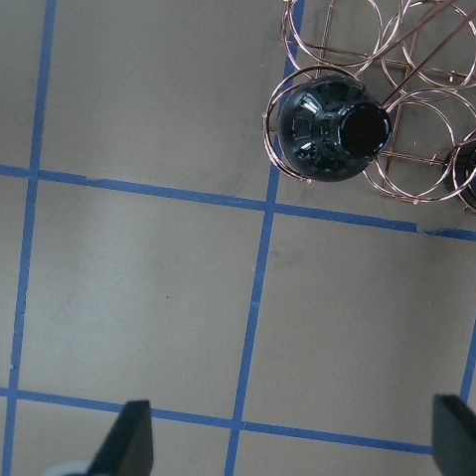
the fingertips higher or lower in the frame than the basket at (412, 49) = Lower.
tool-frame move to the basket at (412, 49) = Right: 14.4cm, up: 21.0cm, forward: 32.3cm.
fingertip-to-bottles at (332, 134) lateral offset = Right: 2.6cm.
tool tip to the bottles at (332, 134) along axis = 7.8cm.
